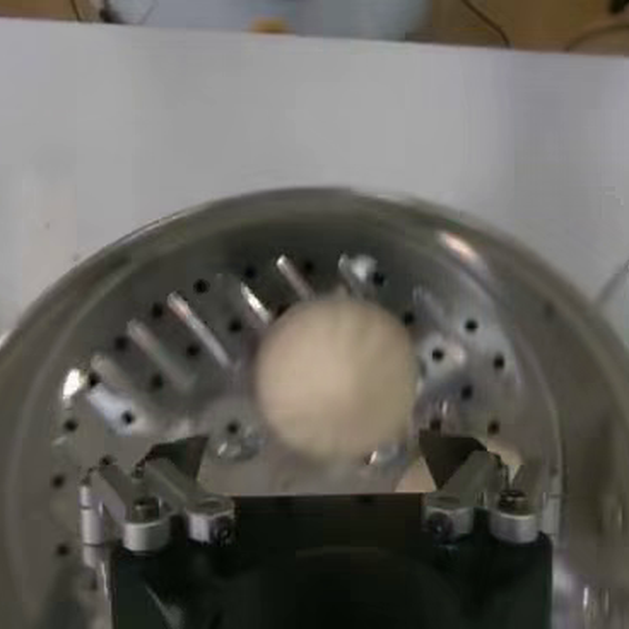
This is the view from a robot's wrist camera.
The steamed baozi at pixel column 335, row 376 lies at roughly 23.4 cm from the camera.
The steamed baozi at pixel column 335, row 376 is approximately 7.2 cm in width.
